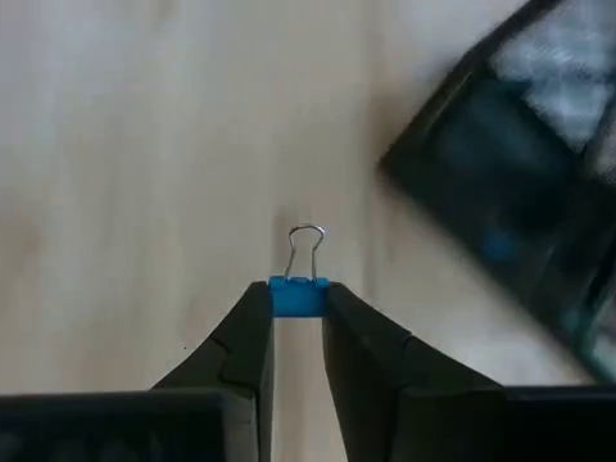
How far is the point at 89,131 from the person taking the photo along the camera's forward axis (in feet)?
0.513

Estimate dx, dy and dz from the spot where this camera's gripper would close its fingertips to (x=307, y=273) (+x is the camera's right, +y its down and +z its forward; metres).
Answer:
(0.000, 0.001, 0.072)

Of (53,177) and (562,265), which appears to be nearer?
(53,177)

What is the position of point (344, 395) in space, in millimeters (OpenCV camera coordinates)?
(7, 33, 86)

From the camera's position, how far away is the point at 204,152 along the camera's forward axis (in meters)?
0.173

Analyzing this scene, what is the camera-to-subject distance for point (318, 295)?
10.3 cm

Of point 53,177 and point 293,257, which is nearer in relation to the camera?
point 53,177

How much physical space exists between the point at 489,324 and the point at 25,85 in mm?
231

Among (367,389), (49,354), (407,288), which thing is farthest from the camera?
(407,288)

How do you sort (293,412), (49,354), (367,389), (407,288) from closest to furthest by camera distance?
(367,389)
(49,354)
(293,412)
(407,288)

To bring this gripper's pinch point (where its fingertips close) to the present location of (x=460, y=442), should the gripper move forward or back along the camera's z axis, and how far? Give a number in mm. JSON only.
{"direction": "back", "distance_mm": 62}

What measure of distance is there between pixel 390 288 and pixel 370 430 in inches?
4.94

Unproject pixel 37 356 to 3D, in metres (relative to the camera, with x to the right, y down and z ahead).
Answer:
(-0.095, 0.044, 0.138)

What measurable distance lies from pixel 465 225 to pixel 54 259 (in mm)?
179

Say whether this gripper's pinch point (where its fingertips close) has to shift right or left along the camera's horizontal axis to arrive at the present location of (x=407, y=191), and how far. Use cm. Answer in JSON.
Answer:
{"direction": "right", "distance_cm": 4.7}

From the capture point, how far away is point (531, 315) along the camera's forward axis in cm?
21.7

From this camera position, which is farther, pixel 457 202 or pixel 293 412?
pixel 457 202

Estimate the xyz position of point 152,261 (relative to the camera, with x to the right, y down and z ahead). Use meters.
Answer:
(-0.061, 0.012, 0.158)

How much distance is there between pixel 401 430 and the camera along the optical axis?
0.062m

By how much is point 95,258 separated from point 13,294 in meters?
0.030

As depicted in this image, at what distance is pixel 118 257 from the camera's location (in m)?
0.153

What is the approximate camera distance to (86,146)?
15.5 cm

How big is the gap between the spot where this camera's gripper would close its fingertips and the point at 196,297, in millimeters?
69

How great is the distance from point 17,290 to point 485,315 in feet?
0.673

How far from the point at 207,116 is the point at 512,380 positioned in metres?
0.191

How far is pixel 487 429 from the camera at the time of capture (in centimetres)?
4.4

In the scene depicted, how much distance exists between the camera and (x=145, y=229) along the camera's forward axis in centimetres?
15.9
